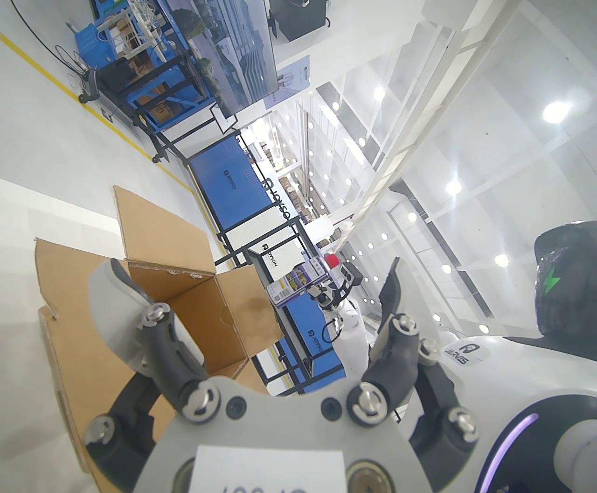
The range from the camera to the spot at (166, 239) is 0.41 m.
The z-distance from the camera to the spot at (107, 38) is 2.18 m.
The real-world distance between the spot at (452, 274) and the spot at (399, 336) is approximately 6.03 m.
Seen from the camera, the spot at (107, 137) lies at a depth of 1.91 m.
